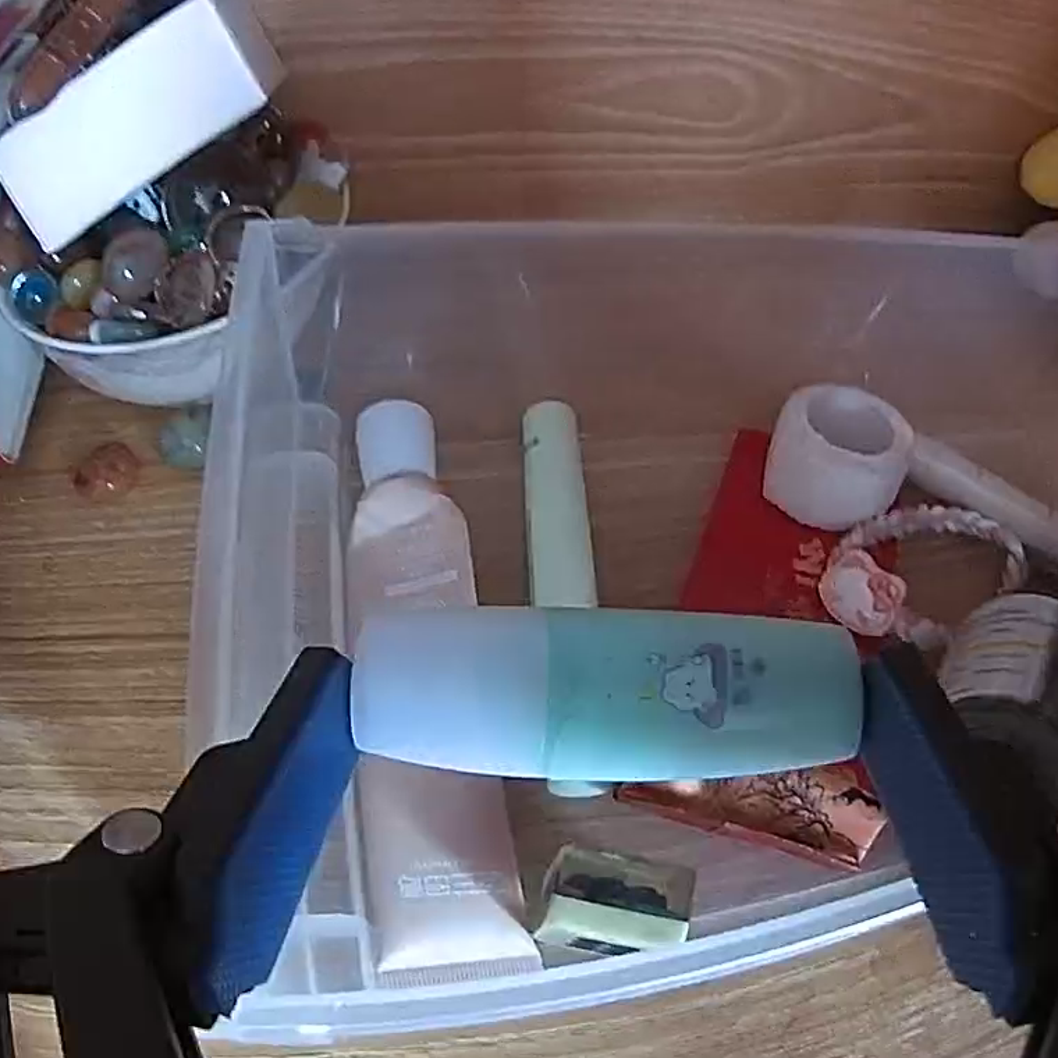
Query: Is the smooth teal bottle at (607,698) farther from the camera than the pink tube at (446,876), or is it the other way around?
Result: pink tube
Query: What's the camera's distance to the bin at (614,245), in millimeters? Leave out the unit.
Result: 202
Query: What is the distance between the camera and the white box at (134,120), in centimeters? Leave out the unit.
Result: 17.5
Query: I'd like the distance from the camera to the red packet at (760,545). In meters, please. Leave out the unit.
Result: 0.223
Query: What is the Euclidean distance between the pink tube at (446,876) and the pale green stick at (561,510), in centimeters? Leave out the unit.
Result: 9.5
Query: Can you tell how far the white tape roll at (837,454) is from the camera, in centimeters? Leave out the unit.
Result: 22.0
